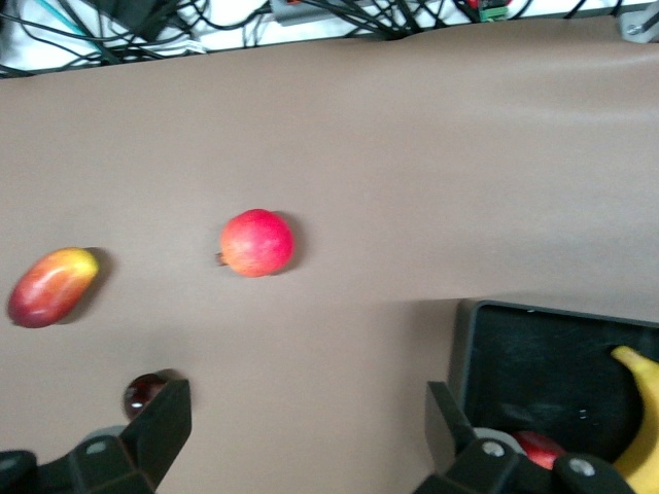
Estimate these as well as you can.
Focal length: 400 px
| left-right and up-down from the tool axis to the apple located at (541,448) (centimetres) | 21.9 right / 15.6 down |
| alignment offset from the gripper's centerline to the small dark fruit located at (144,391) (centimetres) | 20.4 left / 12.2 down |
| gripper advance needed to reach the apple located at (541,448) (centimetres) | 22.1 |
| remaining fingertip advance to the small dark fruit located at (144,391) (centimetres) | 27.5 |
